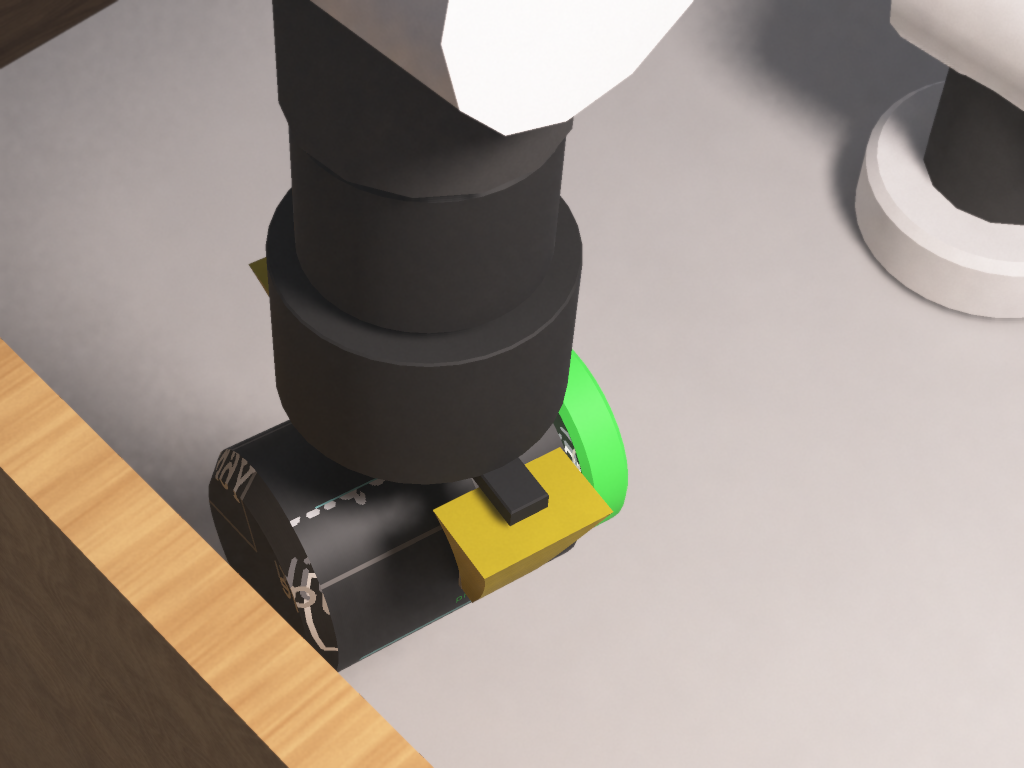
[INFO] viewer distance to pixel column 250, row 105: 80.6 centimetres.
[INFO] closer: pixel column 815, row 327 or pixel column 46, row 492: Pixel column 46, row 492.
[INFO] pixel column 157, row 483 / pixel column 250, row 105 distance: 20.4 centimetres.
